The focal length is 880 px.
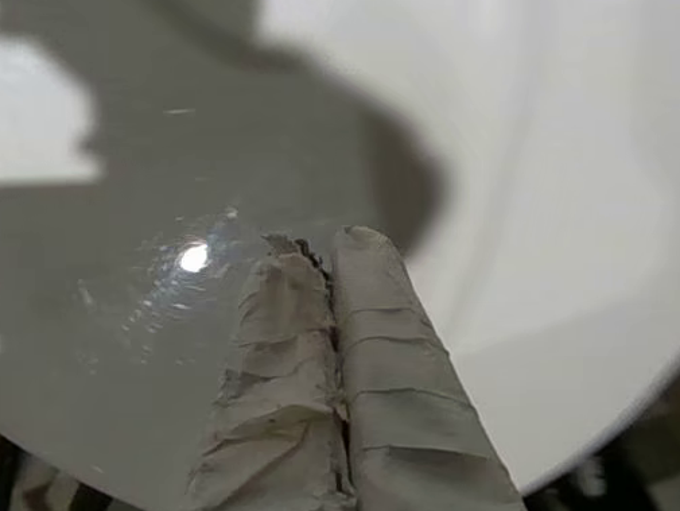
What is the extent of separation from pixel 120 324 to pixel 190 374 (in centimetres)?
2.9

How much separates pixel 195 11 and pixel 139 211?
6.0cm

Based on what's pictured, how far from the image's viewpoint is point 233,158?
0.833 feet

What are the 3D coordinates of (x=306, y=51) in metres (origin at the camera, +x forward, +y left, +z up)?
(0.254, 0.011, 0.058)

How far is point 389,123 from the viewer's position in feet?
0.867

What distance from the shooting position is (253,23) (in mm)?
248

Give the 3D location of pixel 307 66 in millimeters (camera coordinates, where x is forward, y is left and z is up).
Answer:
(254, 10, 54)

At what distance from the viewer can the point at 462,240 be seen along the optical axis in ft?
0.946

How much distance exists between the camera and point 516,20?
0.885ft

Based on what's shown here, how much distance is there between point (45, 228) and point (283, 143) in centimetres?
7.6

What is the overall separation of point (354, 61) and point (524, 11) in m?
0.053

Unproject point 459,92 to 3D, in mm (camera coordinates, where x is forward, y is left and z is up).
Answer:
(272, -35, 49)

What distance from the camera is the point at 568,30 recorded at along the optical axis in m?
0.275

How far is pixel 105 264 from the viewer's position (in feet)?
0.865

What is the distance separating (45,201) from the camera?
0.253 m

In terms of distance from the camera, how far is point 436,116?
27.1cm

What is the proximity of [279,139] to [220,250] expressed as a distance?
0.127 ft
